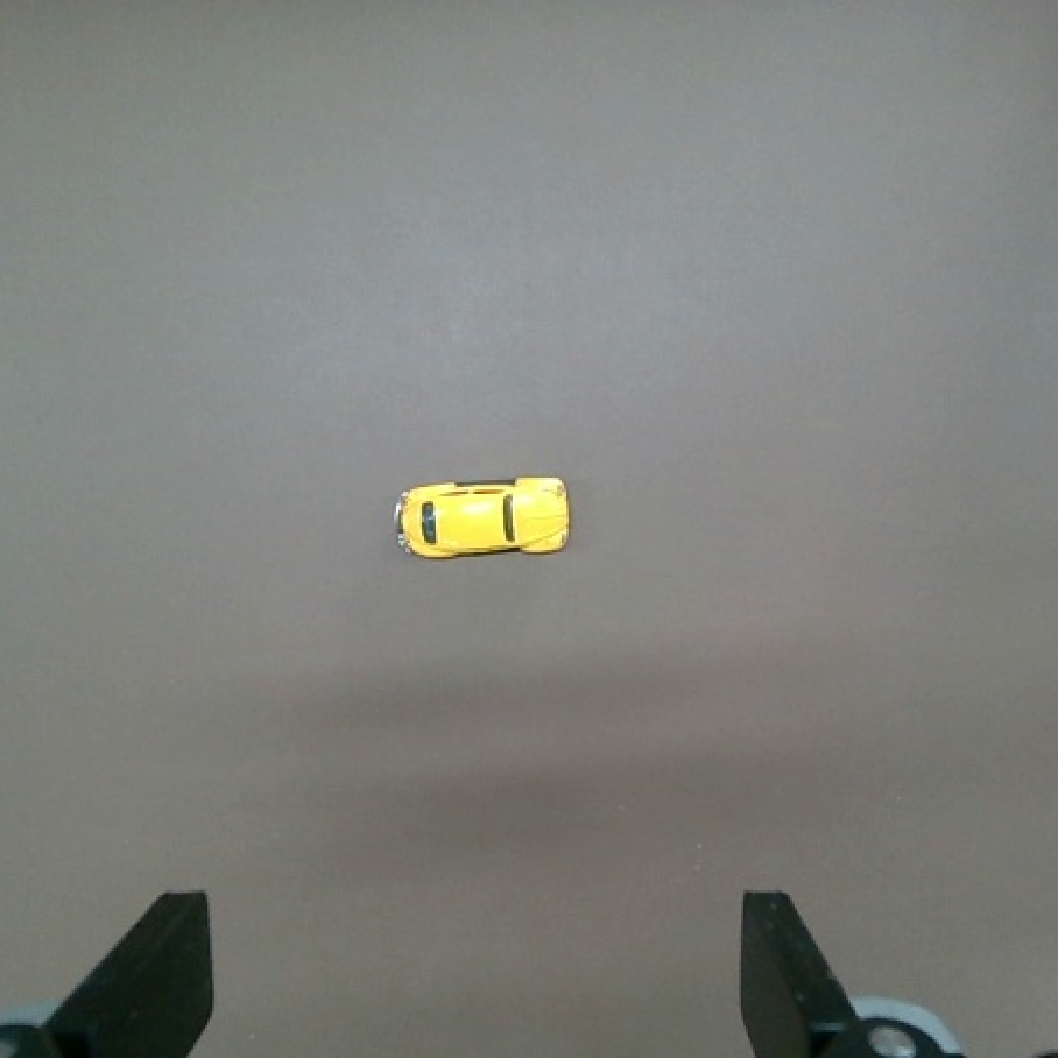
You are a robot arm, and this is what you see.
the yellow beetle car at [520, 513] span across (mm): 46
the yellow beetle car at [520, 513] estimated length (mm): 111
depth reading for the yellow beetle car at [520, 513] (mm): 567
